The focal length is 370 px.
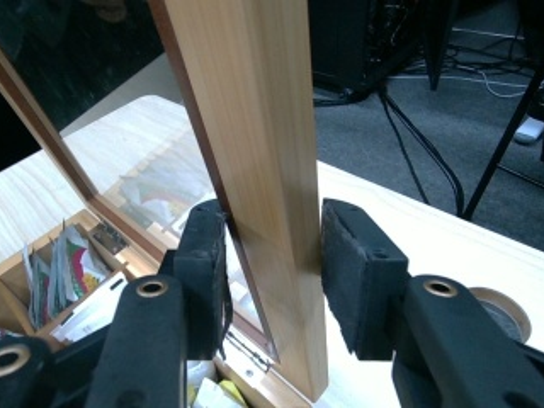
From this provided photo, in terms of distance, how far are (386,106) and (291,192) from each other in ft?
5.604

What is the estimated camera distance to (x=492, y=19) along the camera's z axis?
6.149ft

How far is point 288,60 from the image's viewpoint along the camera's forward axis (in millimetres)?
63

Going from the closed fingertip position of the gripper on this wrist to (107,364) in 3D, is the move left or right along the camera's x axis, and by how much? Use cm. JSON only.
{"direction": "left", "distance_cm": 2.1}

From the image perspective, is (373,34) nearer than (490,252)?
No

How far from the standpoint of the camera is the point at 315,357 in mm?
147

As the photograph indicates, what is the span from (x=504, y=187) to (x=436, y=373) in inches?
55.59

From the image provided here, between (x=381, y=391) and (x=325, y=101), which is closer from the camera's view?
(x=381, y=391)

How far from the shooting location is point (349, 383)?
0.846ft

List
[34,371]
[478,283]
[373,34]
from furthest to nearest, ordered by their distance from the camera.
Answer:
1. [373,34]
2. [478,283]
3. [34,371]

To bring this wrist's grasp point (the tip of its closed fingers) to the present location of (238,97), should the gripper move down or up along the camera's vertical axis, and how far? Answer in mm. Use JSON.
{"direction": "up", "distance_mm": 25}

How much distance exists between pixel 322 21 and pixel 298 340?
1.574m

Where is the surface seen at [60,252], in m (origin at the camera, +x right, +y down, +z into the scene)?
(-0.153, 0.035, 0.253)

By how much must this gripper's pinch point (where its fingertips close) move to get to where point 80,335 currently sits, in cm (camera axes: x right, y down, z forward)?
(-12.0, 7.7, 11.1)

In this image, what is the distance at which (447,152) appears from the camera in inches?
55.61

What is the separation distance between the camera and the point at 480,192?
1.114 meters

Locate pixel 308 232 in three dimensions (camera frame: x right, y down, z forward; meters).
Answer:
(0.009, 0.007, 0.092)

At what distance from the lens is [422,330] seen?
0.064 meters

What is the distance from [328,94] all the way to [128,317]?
1766mm

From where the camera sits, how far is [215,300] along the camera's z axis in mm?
73

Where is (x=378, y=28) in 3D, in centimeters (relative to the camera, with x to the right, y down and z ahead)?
(45.9, -76.8, 164.6)

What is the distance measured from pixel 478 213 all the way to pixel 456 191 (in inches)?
4.12

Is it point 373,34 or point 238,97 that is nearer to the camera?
point 238,97

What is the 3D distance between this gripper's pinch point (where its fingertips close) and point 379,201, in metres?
0.290

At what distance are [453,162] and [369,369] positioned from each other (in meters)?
1.273

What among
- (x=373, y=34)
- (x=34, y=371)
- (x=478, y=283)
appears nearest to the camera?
(x=34, y=371)

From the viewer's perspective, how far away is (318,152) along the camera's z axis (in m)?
1.476
